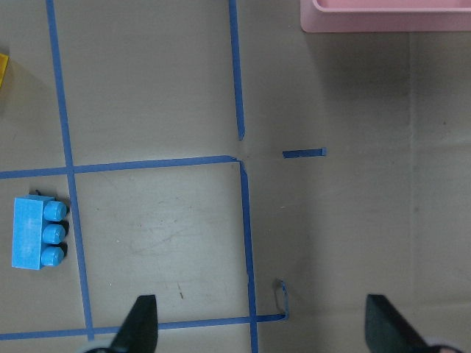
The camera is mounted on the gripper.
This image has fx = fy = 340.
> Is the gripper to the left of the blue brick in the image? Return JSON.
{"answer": false}
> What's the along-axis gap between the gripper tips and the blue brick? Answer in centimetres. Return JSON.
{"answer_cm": 28.4}
